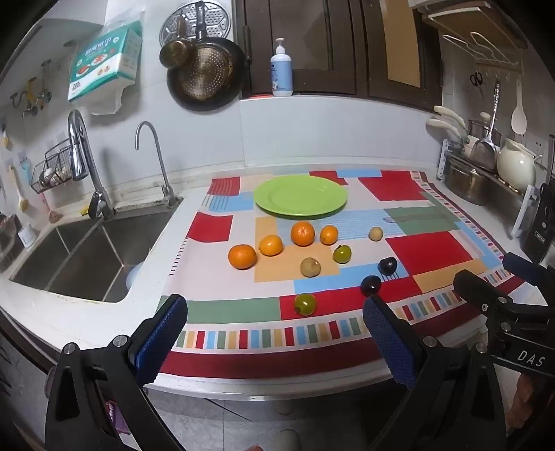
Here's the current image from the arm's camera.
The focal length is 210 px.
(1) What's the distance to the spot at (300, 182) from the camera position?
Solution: 55.7 cm
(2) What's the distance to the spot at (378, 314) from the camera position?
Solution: 8.6 cm
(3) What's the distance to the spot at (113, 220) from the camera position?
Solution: 54.1 cm
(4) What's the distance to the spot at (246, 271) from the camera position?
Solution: 31.7 cm
